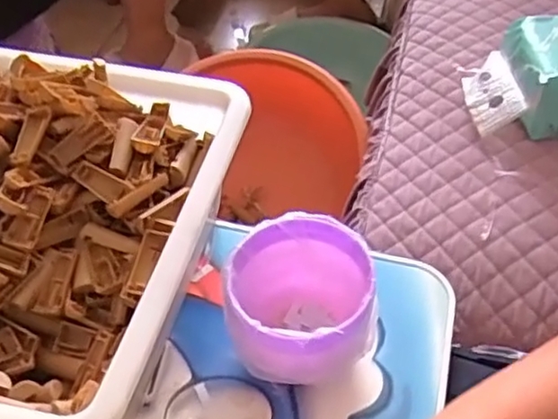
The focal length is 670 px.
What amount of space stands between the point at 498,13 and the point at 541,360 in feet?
2.427

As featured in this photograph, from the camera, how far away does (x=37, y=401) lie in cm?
44.7

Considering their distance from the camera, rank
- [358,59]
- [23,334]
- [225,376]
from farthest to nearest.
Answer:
[358,59]
[225,376]
[23,334]

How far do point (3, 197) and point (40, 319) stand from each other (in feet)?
0.306

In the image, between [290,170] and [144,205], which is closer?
[144,205]

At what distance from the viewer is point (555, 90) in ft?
2.395

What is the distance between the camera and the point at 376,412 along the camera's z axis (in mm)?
508

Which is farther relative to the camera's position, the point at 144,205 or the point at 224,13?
the point at 224,13

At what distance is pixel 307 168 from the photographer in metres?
1.052

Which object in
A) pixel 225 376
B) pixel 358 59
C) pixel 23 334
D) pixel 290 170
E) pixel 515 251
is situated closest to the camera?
pixel 23 334

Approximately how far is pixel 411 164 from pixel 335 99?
0.221 meters

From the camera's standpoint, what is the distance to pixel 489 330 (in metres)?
0.647

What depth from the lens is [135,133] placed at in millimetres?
536

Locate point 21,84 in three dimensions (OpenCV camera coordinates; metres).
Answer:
(-0.205, -0.099, 0.545)

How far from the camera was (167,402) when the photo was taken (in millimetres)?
517

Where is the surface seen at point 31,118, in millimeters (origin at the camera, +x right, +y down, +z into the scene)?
(-193, -71, 534)

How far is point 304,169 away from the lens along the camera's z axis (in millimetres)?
1055

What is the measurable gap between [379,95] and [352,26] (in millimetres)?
665

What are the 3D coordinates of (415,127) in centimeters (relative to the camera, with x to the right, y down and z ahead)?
(17.4, -10.4, 83.7)

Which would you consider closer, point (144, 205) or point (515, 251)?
point (144, 205)

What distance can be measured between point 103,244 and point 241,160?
57.5 cm

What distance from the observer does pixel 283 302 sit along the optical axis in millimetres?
571

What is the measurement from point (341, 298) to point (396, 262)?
0.081 m
